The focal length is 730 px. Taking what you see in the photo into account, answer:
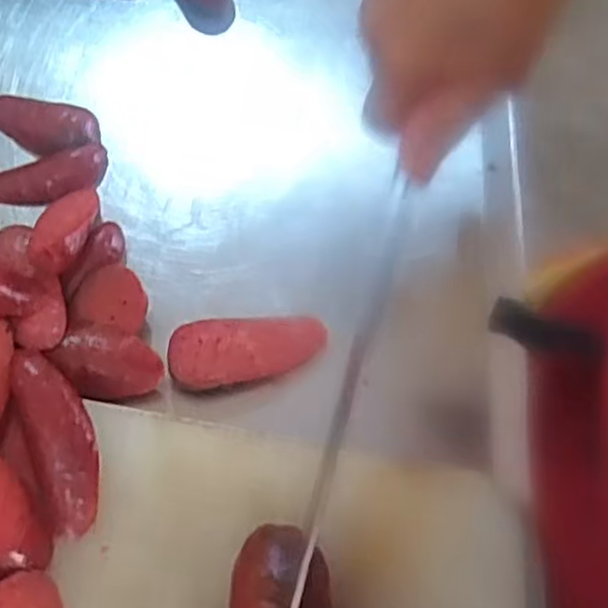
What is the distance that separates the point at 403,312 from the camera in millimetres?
450

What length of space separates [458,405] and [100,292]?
0.22m

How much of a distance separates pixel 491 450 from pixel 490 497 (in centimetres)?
8.8

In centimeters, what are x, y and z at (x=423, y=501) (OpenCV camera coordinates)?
(5.1, 8.5, 36.5)

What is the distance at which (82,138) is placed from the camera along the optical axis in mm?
415

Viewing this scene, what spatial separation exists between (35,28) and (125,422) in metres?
0.30

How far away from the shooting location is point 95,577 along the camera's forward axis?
330 mm

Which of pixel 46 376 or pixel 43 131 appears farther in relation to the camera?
pixel 43 131

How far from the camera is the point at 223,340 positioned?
379mm

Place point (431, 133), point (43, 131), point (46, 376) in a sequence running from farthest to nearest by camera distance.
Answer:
point (43, 131), point (46, 376), point (431, 133)

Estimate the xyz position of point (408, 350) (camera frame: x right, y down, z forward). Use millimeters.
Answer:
(58, 24, 453)

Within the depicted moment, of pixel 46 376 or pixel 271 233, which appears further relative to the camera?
pixel 271 233

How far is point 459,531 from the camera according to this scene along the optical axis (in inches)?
14.31

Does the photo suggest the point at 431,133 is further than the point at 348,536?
No

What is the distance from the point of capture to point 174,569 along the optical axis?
334 millimetres

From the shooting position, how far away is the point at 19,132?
16.78 inches

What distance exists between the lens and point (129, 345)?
0.37 meters

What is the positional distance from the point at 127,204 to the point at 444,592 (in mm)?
249

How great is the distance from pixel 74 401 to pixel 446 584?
18.1 centimetres

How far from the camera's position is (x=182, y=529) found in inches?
13.39

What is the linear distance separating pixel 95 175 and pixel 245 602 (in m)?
0.24

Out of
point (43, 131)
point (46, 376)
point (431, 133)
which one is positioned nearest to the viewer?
point (431, 133)

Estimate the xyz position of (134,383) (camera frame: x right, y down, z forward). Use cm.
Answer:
(-8.6, 3.9, 37.3)
